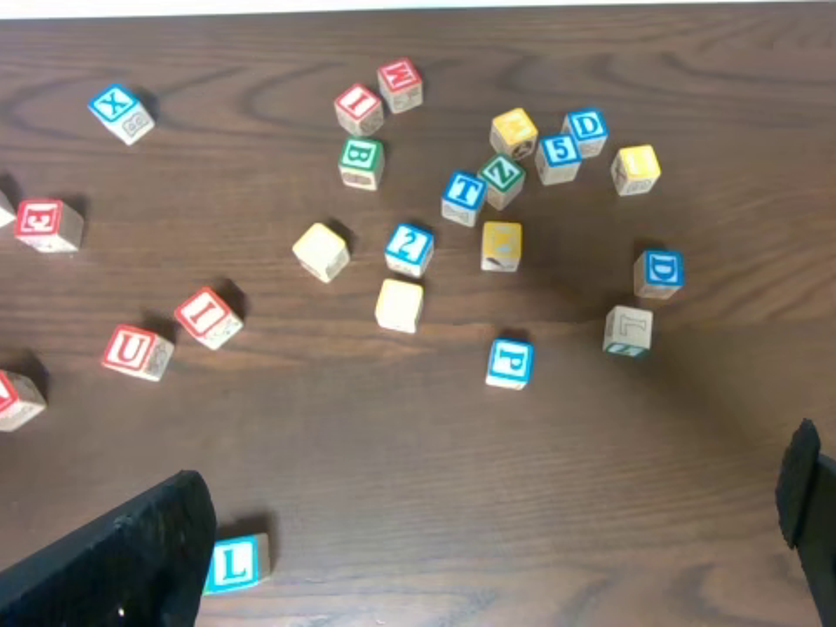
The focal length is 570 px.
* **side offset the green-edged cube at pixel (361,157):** 11 cm left.
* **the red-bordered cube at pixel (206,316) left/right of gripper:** Left.
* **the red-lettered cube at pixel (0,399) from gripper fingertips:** 44 cm.
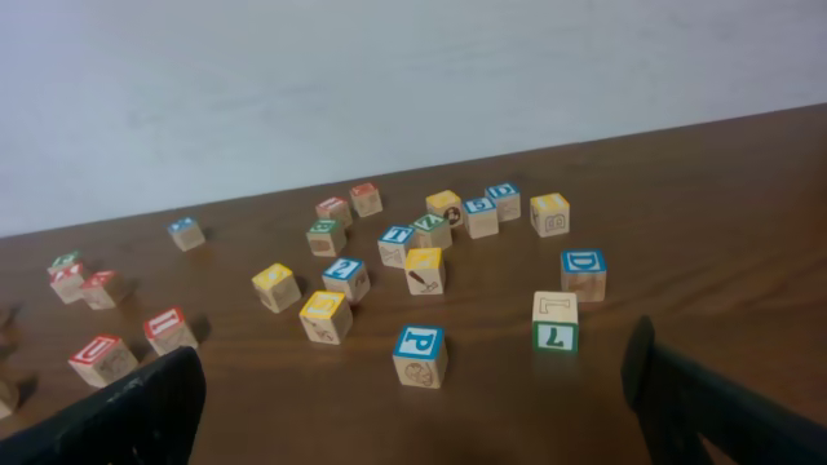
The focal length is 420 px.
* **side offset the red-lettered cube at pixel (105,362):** 25 cm left.
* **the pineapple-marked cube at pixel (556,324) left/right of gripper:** Right.
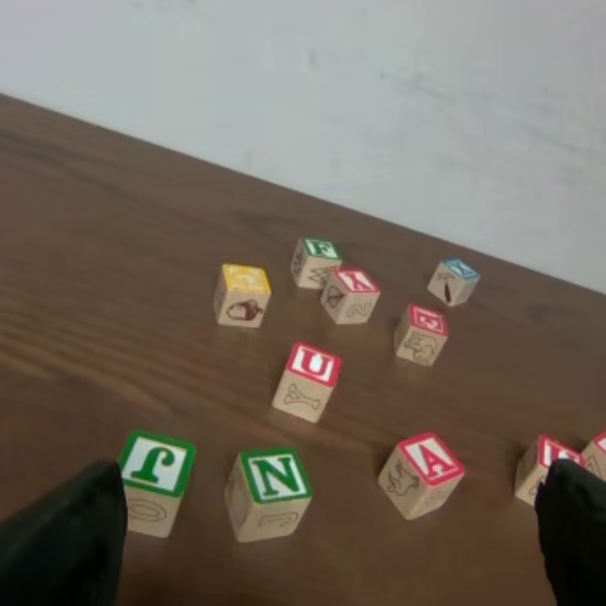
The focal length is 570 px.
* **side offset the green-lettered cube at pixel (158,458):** 7 cm left.
